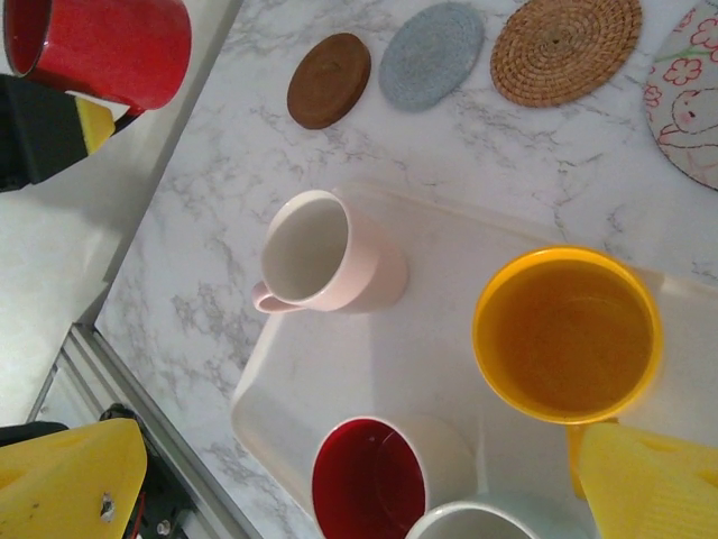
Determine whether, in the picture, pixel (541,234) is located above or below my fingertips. above
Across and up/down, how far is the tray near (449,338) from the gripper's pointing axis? 65mm to the right; 112mm down
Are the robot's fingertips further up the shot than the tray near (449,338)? no
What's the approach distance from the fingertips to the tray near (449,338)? 213mm
